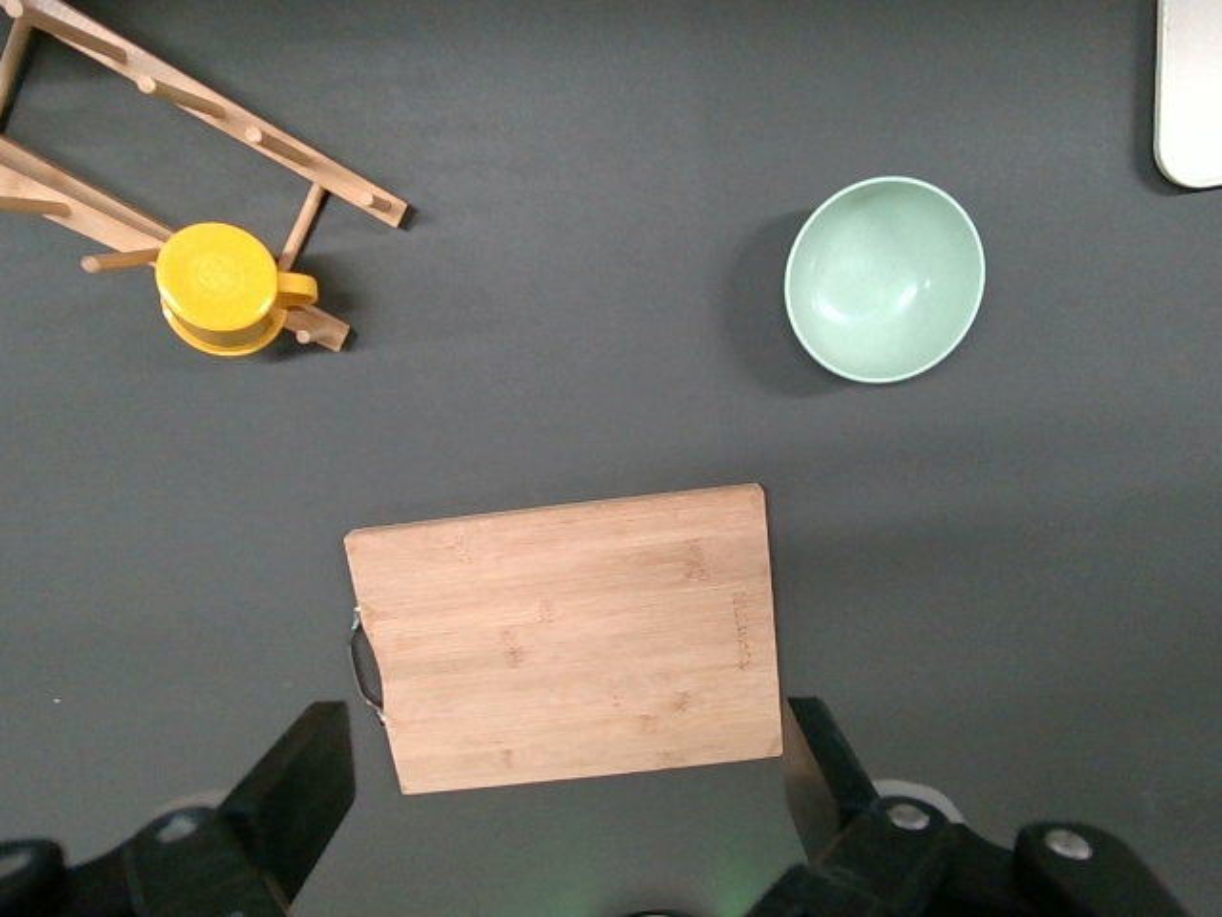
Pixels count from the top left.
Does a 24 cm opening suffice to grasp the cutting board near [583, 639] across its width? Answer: No
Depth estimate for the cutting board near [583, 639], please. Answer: The depth is 59.9 cm.
